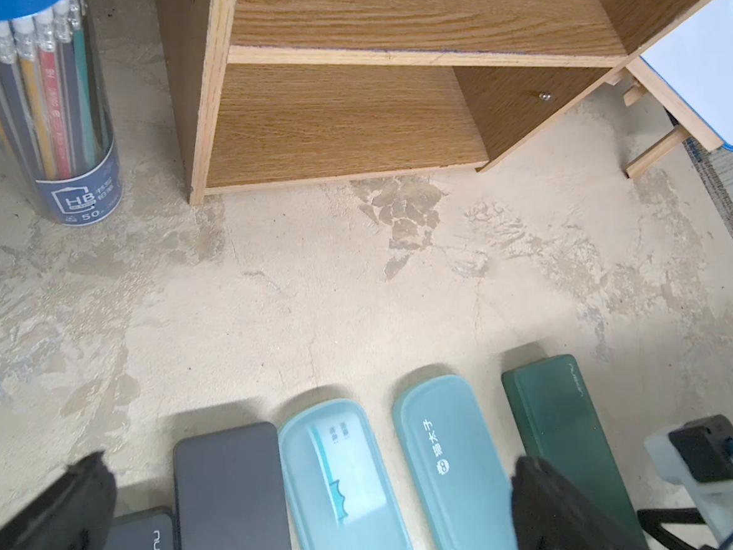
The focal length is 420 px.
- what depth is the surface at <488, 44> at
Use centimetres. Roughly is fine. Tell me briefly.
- Seen from the camera, the surface at <488, 44> lies at a depth of 26 cm.
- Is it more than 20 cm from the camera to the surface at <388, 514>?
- yes
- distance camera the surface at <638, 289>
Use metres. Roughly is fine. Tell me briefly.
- The depth of the surface at <638, 289> is 0.53 m.
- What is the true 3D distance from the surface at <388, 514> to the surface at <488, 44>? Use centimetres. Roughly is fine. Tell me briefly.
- The 3D distance between the surface at <388, 514> and the surface at <488, 44> comes to 31 cm.
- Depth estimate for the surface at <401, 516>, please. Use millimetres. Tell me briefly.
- Relative to the camera, the surface at <401, 516> sits at a depth of 323 mm.
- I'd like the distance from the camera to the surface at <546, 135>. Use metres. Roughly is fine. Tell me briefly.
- In this image, the depth of the surface at <546, 135> is roughly 0.54 m.
